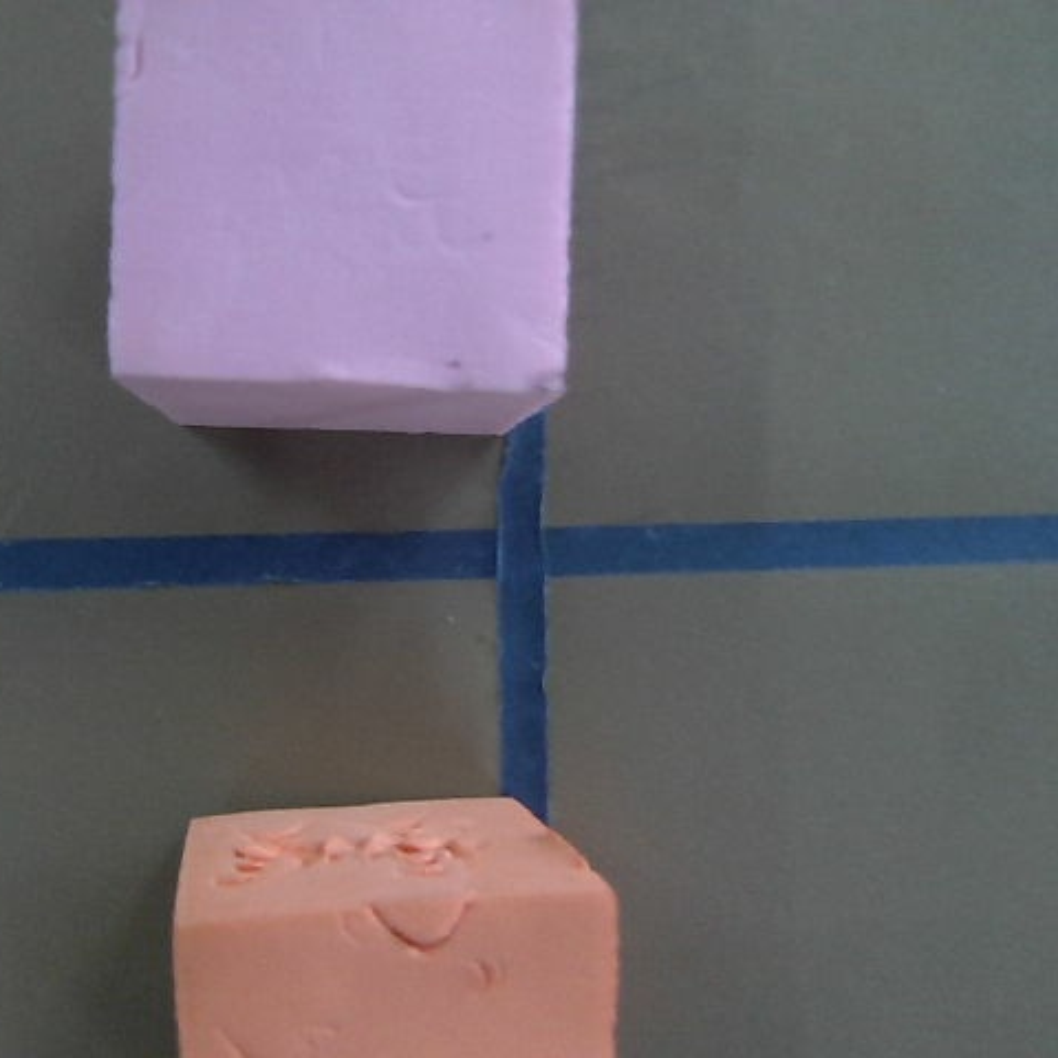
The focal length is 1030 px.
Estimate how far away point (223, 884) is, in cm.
14.7
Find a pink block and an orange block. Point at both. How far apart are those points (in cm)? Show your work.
Pink block: pixel (342, 210), depth ~ 13.8 cm
Orange block: pixel (393, 937), depth ~ 13.5 cm
Difference across the image ~ 9.7 cm
Depth difference = 13.8 - 13.5 = 0.3 cm
Straight-line distance = sqrt(difference across the image**2 + depth difference**2) = sqrt(9.7**2 + 0.3**2) = 9.7 cm
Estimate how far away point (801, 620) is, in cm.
20.5
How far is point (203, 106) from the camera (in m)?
0.137
